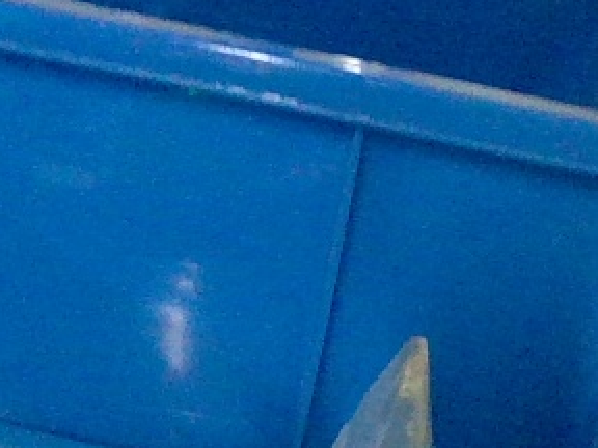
> How far off is the spot at (221, 81) from whoever took this picture?
225 millimetres.
> Quick one: depth of the spot at (561, 264)?
239 millimetres.
> Work out how far the spot at (75, 106) is from the camera's viewpoint.
242 millimetres.
